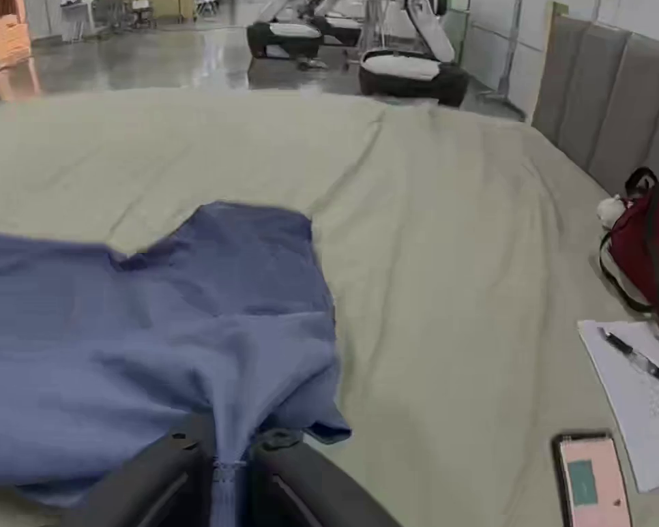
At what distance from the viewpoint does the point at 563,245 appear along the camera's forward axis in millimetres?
545

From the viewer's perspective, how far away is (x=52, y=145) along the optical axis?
0.633m

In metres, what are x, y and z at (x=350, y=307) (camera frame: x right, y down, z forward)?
(0.022, 0.044, 0.396)

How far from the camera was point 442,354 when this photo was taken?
36.3 cm

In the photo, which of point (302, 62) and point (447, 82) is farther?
point (302, 62)

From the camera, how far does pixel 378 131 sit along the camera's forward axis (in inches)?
31.90

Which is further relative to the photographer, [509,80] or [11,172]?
[509,80]

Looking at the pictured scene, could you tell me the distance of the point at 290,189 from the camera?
563mm

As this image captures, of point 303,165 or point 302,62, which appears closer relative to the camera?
point 303,165

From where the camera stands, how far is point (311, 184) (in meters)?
0.581

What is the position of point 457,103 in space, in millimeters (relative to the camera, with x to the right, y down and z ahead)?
(879, -1020, 2354)

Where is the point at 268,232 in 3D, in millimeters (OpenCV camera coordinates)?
(-67, -34, 424)

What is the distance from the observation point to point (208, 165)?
1.970ft

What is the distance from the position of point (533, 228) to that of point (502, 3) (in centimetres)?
331.4

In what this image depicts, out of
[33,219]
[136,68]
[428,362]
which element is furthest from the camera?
[136,68]

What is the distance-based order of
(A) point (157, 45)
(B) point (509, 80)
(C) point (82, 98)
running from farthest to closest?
(A) point (157, 45), (B) point (509, 80), (C) point (82, 98)

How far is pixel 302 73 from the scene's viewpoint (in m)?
3.101

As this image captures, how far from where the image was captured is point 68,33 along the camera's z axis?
15.843 ft

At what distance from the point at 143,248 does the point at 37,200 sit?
0.247 metres

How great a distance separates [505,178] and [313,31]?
131.39 inches

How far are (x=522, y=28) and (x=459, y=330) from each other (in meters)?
3.249

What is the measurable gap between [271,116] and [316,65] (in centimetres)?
283.4

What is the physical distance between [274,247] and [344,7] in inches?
195.08
